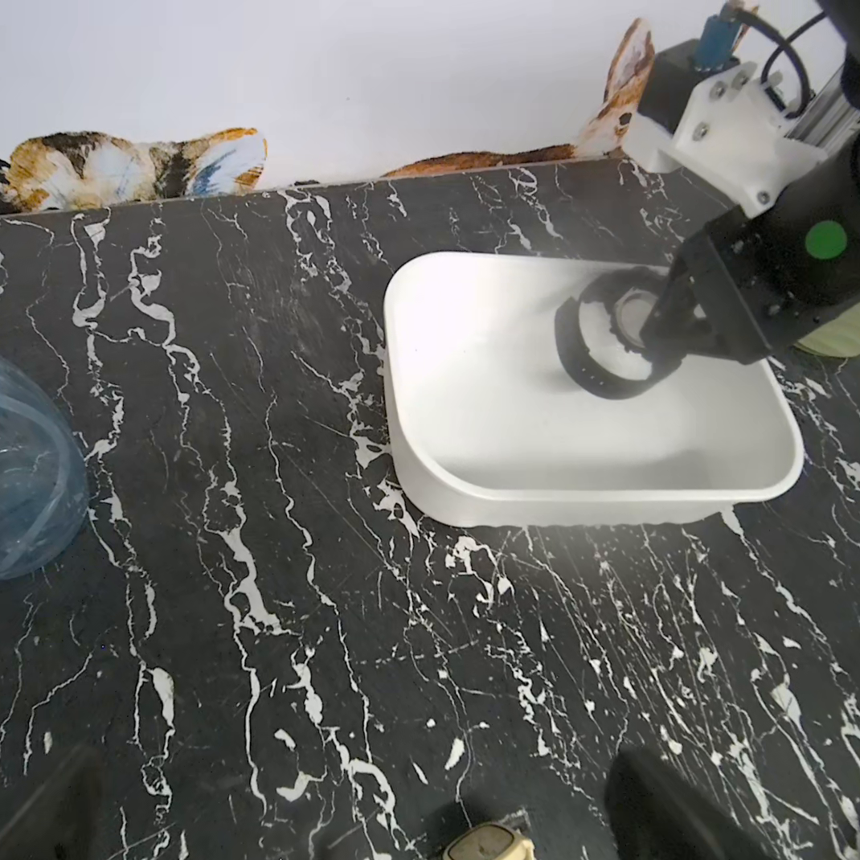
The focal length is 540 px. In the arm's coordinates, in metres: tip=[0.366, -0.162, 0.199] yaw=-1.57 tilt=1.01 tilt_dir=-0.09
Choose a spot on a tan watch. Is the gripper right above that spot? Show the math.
Tan watch: pixel (487, 858)
Going straight down, the gripper lands at: (301, 796)
Error right in the picture: about 0.080 m
Error up in the picture: about -0.023 m
Picture right, in the arm's axes = (cos(yaw), sin(yaw)) = (cos(-1.57), sin(-1.57)) = (0.001, -1.000)
Picture up, in the arm's axes = (-sin(yaw), cos(yaw)) = (1.000, 0.001)
Move = error right * picture right + error up * picture up = 0.080 * (0.001, -1.000) + (-0.023) * (1.000, 0.001) = (-0.023, -0.080) m
Target = tip + move = (0.366, -0.162) + (-0.023, -0.080) = (0.343, -0.242) m
Distance to move = sqrt((-0.023)^2 + (-0.080)^2) = 0.083 m
Lined up (within 0.02 m)? 0.083 >= 0.02, so no
